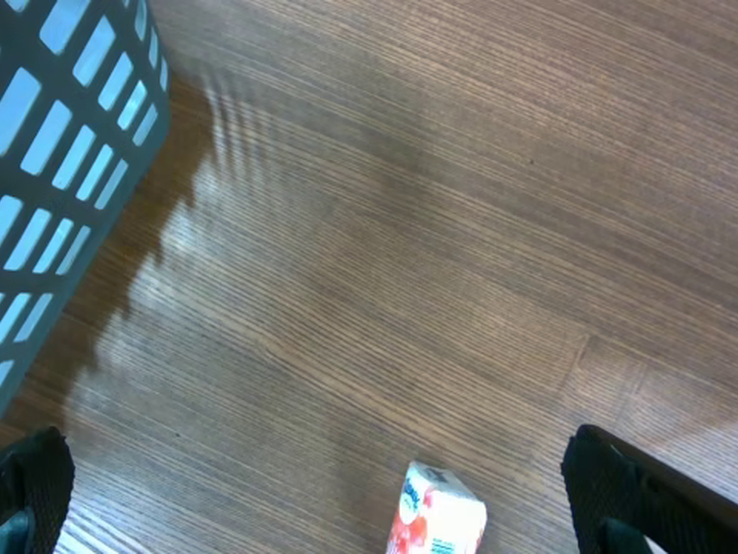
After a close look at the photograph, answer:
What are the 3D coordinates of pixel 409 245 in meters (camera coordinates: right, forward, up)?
(0.023, 0.293, 0.018)

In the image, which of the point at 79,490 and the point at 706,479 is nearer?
the point at 79,490

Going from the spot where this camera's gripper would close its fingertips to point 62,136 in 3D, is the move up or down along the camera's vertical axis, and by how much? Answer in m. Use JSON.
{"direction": "up", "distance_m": 0.085}

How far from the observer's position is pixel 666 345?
0.299 m

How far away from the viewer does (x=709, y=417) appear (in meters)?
0.297

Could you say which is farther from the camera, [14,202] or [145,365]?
[145,365]

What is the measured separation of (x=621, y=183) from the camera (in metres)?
0.308

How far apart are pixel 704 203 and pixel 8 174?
0.352 m

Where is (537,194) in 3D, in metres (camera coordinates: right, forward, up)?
(0.098, 0.303, 0.048)

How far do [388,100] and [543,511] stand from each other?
0.820 ft

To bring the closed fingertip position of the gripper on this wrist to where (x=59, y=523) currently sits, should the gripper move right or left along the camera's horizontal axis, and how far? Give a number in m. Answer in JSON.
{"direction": "left", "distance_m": 0.047}

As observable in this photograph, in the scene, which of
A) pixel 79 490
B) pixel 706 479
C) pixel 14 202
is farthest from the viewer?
pixel 706 479

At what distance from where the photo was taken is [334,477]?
0.275 meters

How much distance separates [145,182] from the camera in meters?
0.283

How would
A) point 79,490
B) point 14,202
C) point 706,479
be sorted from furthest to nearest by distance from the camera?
1. point 706,479
2. point 79,490
3. point 14,202

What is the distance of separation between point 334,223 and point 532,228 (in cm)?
11.5

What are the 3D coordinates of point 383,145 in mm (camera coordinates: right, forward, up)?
(8, 298, 78)

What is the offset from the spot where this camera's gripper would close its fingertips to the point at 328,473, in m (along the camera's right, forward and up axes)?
(-0.013, 0.180, -0.075)

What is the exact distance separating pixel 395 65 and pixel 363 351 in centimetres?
17.2

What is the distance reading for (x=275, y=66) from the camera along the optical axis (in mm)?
297

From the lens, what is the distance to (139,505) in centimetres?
26.3

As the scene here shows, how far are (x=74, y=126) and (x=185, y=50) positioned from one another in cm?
14.5

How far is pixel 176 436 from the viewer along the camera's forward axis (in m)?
0.269

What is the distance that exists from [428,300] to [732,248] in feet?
0.594

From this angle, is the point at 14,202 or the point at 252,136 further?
the point at 252,136

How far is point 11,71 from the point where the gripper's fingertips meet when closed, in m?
0.135

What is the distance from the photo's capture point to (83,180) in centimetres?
20.0
